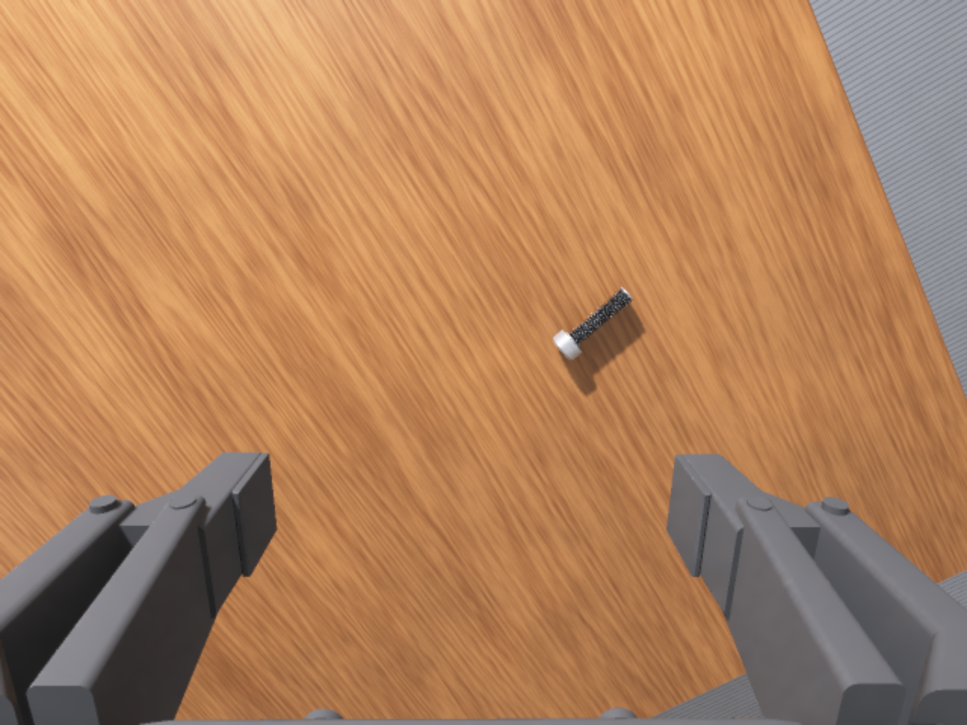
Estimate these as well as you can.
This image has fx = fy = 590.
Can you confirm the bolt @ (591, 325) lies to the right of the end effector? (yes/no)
yes

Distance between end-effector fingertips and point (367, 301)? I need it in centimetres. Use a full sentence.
The gap from the gripper tips to point (367, 301) is around 18.0cm.

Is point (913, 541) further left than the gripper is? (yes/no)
no

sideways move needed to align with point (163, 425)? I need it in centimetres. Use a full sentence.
The TCP must translate sideways to align with point (163, 425), by 17.0cm to the left.

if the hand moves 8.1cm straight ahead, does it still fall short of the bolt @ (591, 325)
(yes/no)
yes

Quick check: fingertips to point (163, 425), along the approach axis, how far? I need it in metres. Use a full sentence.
Along where the gripper points, the separation between its tips and point (163, 425) is 0.170m.

